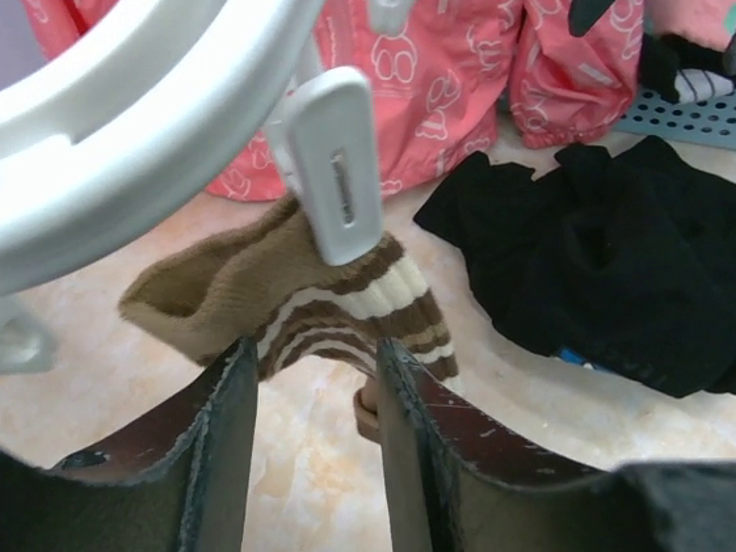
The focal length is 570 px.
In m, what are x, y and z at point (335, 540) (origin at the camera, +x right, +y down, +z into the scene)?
(-0.025, 0.198, 0.421)

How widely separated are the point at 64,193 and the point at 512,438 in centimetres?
7.5

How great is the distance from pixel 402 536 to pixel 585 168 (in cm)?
49.4

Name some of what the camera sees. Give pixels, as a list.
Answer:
- hanger (13, 163)
- brown sock (276, 285)

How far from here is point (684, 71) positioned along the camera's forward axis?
50.2cm

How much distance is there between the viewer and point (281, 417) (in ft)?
1.559

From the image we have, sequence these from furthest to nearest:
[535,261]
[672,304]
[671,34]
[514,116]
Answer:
[514,116] → [671,34] → [535,261] → [672,304]

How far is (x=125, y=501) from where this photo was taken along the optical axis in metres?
0.043

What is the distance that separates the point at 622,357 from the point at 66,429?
45.8 centimetres

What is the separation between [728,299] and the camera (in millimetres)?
372

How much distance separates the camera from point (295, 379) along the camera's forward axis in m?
0.491

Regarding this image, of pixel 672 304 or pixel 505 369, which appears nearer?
pixel 672 304

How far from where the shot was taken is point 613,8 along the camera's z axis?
0.441 meters

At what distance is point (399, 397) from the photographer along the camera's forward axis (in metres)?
0.108

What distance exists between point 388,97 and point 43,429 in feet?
1.382

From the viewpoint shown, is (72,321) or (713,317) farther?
(72,321)

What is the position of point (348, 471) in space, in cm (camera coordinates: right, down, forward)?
(-1.7, 15.4, 44.7)

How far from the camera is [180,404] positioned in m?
0.095
